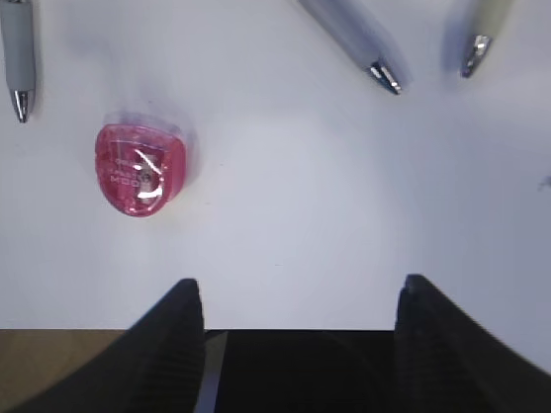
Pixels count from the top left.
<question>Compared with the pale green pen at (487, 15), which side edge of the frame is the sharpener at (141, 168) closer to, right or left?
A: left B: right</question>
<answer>A</answer>
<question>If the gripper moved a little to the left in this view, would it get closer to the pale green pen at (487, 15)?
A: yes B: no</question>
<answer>B</answer>
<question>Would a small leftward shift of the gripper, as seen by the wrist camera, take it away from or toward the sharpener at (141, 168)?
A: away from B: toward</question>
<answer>B</answer>
